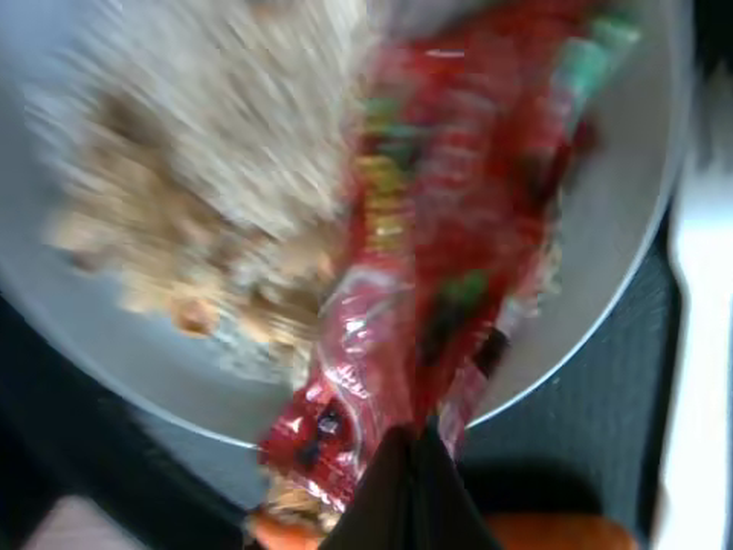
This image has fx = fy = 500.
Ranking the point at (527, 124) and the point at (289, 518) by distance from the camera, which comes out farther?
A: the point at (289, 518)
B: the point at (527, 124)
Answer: A: the point at (289, 518)
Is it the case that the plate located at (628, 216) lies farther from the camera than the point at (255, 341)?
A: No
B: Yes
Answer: A: No
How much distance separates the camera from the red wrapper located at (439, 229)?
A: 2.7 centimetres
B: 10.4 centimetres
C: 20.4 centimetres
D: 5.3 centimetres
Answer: B: 10.4 centimetres
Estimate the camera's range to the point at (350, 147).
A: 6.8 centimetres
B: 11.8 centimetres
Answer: B: 11.8 centimetres
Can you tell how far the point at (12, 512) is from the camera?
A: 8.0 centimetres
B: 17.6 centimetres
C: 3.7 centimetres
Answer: B: 17.6 centimetres
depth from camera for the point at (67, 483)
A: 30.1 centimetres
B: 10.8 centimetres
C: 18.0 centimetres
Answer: C: 18.0 centimetres
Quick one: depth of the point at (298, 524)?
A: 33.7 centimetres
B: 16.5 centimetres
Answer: B: 16.5 centimetres
